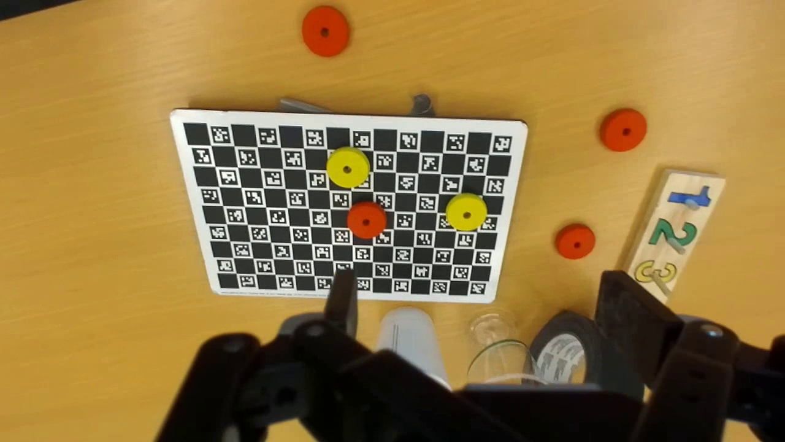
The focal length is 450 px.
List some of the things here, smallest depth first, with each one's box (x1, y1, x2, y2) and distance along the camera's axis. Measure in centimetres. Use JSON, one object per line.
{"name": "red disc", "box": [302, 6, 350, 57], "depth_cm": 35.6}
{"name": "red disc", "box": [600, 109, 647, 152], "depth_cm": 38.8}
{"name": "yellow disc", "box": [326, 147, 370, 188], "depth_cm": 39.3}
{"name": "yellow disc", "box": [446, 193, 488, 231], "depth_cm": 40.9}
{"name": "wooden number board", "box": [626, 169, 726, 303], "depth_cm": 41.8}
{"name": "red disc", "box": [347, 201, 386, 239], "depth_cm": 42.0}
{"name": "black and white checkerboard", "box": [171, 109, 527, 303], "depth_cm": 42.6}
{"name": "red disc", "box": [555, 224, 595, 260], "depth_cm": 44.0}
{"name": "white plastic cup", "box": [377, 307, 450, 389], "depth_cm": 44.2}
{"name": "black tape roll", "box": [530, 311, 644, 400], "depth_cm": 47.4}

